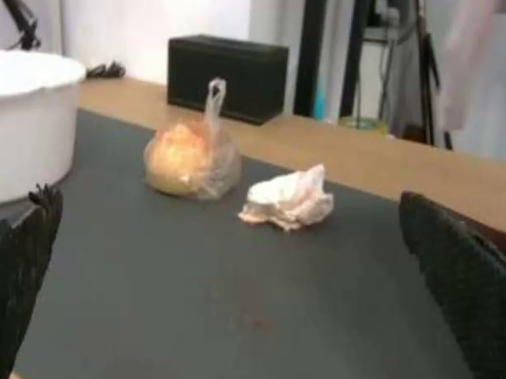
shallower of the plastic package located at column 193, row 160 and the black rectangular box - The plastic package
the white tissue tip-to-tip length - 9.5 cm
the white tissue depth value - 42.0 cm
